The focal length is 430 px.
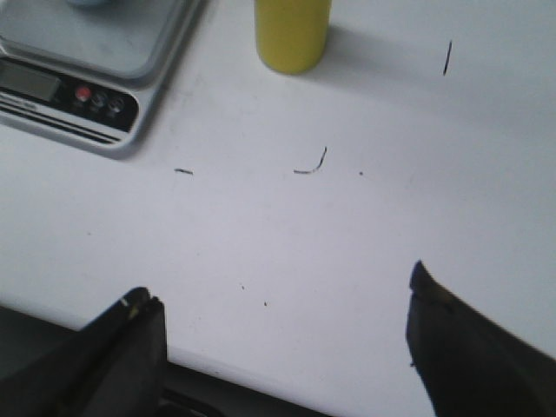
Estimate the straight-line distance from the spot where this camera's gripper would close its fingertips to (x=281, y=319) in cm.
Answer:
20.6

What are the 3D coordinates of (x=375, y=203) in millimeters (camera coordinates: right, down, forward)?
(82, 4, 349)

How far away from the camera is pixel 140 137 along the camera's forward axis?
0.367m

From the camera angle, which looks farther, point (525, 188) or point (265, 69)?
point (265, 69)

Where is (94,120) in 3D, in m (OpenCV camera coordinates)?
(-0.147, -0.063, 0.348)

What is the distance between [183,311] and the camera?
0.316m

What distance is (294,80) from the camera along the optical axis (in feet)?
1.284

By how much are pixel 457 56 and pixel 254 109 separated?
0.198m

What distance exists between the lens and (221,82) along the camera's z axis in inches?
15.29

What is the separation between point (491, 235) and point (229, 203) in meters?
0.209

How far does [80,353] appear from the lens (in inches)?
3.17

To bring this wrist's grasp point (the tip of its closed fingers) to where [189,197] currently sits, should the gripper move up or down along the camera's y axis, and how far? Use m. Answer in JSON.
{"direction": "up", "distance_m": 0.033}

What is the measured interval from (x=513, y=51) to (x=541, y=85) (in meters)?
0.042

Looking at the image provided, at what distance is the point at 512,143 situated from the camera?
372mm

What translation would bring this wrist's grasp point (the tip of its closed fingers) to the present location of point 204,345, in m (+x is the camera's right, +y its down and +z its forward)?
(-0.054, 0.073, 0.191)

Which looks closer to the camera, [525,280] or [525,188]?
[525,280]

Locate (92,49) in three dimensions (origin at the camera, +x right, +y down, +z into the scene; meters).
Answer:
(-0.150, -0.122, 0.353)

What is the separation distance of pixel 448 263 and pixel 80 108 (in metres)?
0.318

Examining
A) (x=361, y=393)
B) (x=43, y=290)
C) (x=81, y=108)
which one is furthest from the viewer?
(x=81, y=108)

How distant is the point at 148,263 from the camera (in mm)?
328

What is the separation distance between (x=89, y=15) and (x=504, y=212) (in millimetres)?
379

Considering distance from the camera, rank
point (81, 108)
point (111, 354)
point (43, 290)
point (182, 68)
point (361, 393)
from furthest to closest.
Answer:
point (182, 68), point (81, 108), point (43, 290), point (361, 393), point (111, 354)

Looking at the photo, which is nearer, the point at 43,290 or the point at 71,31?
the point at 43,290

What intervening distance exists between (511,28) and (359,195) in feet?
0.775

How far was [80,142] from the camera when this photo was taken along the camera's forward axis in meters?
0.361

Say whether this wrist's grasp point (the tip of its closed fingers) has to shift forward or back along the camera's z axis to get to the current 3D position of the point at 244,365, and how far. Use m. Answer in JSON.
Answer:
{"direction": "forward", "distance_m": 0.186}

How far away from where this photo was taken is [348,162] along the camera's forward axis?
363 millimetres
